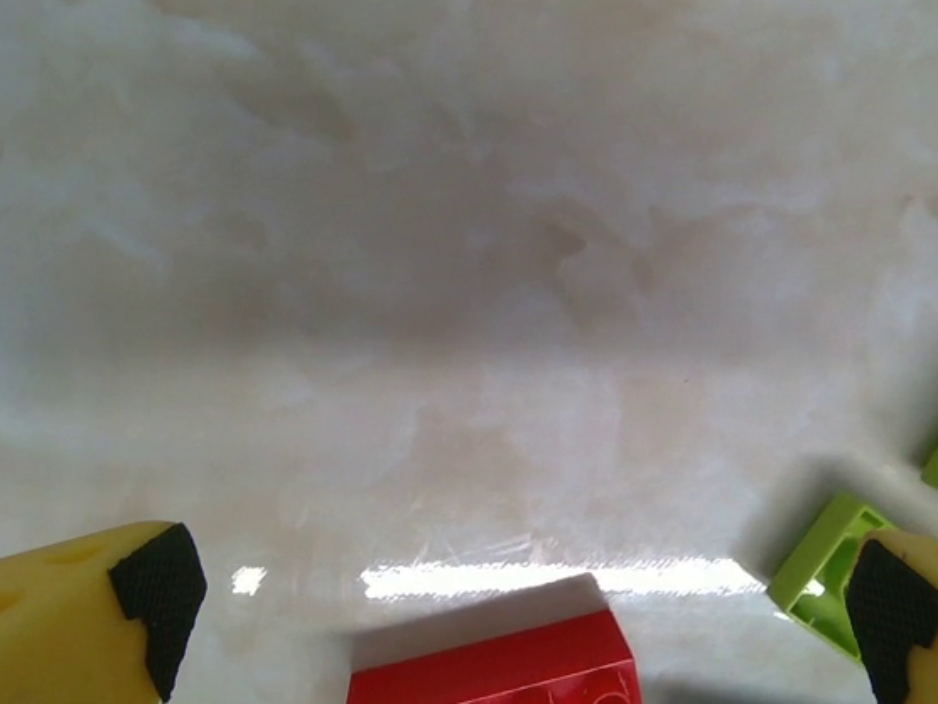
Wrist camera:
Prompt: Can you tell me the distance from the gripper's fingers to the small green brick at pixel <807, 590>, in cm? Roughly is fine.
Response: roughly 10 centimetres

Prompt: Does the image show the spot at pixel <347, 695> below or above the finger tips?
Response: below

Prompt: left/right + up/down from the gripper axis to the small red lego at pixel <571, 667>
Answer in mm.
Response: right by 11 millimetres, down by 61 millimetres

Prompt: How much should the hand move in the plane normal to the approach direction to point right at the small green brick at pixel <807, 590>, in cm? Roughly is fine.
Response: right by 7 centimetres, down by 6 centimetres

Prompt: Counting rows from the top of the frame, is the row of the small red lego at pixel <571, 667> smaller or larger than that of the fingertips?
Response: larger

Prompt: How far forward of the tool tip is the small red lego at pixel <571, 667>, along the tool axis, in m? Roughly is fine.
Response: roughly 0.03 metres

